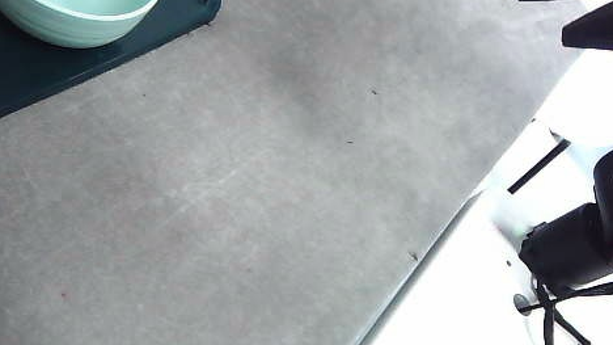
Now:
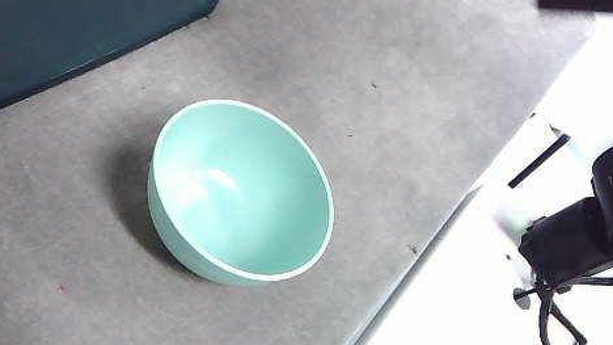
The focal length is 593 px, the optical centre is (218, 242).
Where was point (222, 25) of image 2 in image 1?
[222, 33]
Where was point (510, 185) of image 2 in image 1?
[510, 191]
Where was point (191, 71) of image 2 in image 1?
[192, 78]
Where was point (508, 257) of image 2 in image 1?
[509, 263]
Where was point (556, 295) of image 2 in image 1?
[558, 302]
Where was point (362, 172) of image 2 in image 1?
[362, 179]
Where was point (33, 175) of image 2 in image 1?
[34, 182]
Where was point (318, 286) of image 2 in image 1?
[319, 293]
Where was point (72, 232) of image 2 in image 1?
[73, 240]
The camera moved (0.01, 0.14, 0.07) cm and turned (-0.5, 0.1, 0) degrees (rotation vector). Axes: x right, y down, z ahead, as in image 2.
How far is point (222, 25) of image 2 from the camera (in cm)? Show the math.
In image 1: (222, 33)
Lens distortion: small
Without the rotation = (222, 33) rotated by (0.5, -0.1, 0) degrees = (221, 27)
Disparity in y = 27 - 25 = 2 px, too small to triangulate
Depth by eye ~ 47.9 cm
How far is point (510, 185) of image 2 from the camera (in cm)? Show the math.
In image 1: (510, 191)
Lens distortion: small
Without the rotation = (510, 191) rotated by (0.5, -0.1, 0) degrees = (509, 186)
Disparity in x = 509 - 510 = -1 px, too small to triangulate
Depth by eye ~ 56.5 cm
